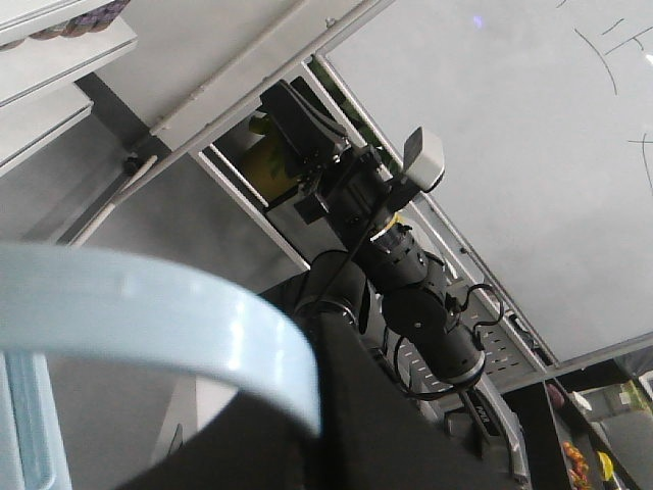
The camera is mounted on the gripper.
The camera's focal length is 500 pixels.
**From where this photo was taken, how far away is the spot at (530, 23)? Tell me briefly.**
Its depth is about 1.02 m.

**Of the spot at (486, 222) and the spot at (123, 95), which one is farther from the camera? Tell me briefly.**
The spot at (123, 95) is deeper.

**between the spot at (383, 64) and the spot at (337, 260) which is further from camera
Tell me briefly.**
The spot at (383, 64), it's more distant.

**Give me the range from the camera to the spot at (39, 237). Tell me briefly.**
The spot at (39, 237) sits about 1.30 m away.

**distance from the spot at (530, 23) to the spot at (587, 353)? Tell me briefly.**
About 0.94 m.

